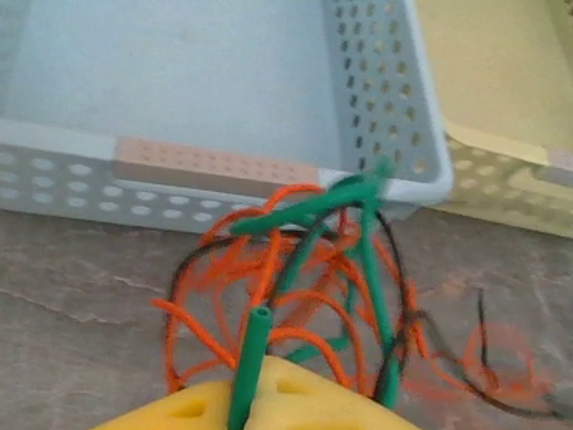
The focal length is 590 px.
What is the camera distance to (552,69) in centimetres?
47.5

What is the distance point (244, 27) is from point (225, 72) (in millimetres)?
44

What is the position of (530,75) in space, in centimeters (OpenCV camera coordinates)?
(18.6, -10.8, 46.1)

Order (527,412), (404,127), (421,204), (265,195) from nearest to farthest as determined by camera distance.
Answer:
(265,195) < (421,204) < (404,127) < (527,412)

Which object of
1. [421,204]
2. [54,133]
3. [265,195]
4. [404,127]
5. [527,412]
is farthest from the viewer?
[527,412]

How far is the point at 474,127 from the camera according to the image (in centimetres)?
40.8

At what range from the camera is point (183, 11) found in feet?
1.188

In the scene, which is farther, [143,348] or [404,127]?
[404,127]

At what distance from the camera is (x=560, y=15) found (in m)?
0.502

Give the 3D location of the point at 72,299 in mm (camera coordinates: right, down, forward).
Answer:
(-97, 39, 260)

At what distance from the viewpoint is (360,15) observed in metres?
0.354

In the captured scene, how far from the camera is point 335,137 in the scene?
35.7 centimetres

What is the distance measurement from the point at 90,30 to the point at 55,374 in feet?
0.644

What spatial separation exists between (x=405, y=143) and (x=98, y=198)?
0.483 feet

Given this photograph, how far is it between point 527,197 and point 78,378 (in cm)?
25.5

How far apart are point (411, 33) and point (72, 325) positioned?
0.217 meters

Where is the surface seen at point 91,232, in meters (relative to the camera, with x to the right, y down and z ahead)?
(-0.095, 0.009, 0.277)

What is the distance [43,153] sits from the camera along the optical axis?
0.655 feet

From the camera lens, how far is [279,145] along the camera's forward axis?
340mm

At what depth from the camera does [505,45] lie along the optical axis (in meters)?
0.468

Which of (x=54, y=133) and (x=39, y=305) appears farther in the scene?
(x=39, y=305)

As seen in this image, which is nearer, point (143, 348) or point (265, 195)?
point (265, 195)

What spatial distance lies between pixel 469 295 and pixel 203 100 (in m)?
0.188
